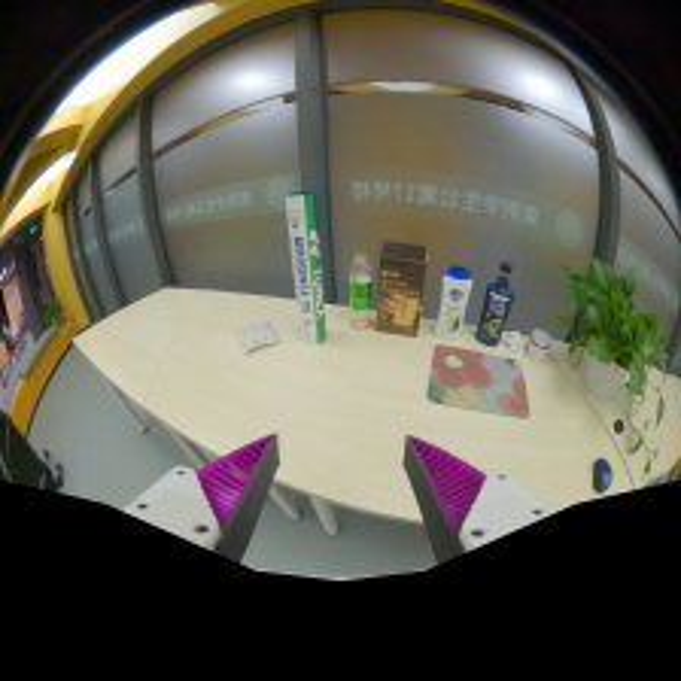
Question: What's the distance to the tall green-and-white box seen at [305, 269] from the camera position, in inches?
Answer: Estimated at 22.9 in.

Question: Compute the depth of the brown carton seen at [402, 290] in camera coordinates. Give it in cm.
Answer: It's roughly 64.9 cm from the lens.

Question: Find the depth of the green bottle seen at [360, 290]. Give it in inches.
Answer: About 27.0 in from the camera.

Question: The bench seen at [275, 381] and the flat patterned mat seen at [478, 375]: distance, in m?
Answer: Looks like 0.488 m.

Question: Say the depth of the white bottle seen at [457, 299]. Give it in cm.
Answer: The white bottle seen at [457, 299] sits about 62.9 cm away.

